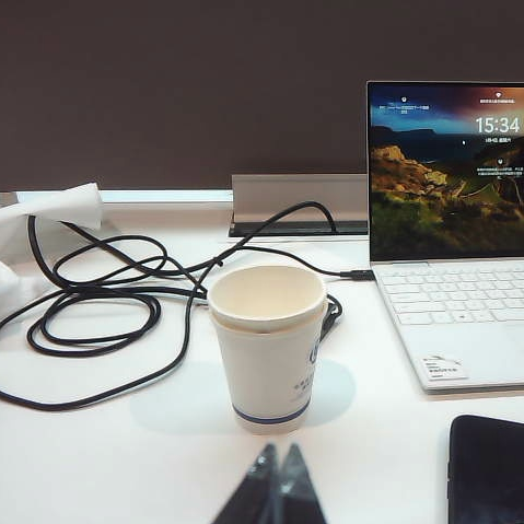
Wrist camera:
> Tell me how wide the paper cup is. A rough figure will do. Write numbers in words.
six centimetres
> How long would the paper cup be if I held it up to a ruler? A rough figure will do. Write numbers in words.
ten centimetres
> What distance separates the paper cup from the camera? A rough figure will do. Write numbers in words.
twenty-nine centimetres
